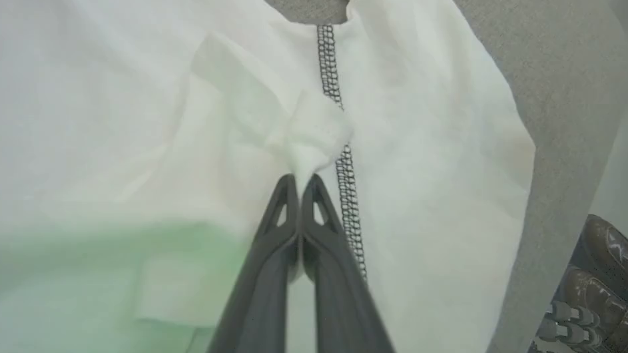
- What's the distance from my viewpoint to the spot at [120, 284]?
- roughly 0.124 m
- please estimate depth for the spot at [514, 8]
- roughly 0.252 m
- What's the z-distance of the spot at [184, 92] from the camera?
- roughly 0.143 m
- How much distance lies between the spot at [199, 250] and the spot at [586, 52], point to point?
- roughly 0.321 m
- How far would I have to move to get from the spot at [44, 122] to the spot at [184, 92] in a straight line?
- roughly 0.056 m
